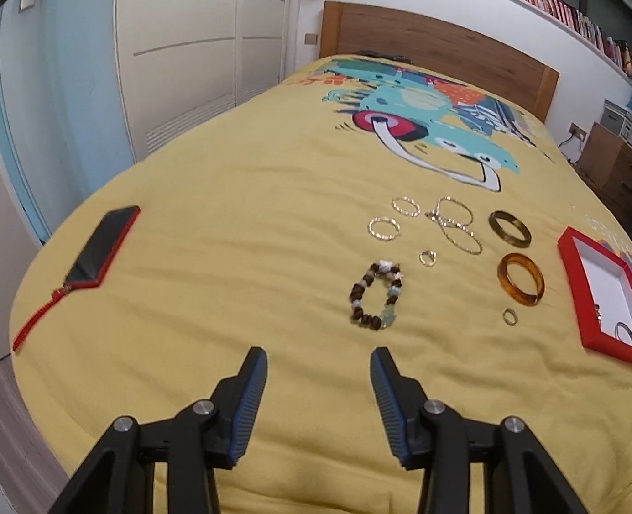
| front-most of the point at (227, 417), the point at (297, 368) | the point at (227, 417) |
| front-most of the point at (485, 424), the point at (307, 190) | the point at (485, 424) |
| front-most of the point at (109, 308), the point at (410, 422) | the point at (410, 422) |
| viewer distance to the point at (484, 385) | 20.1 cm |
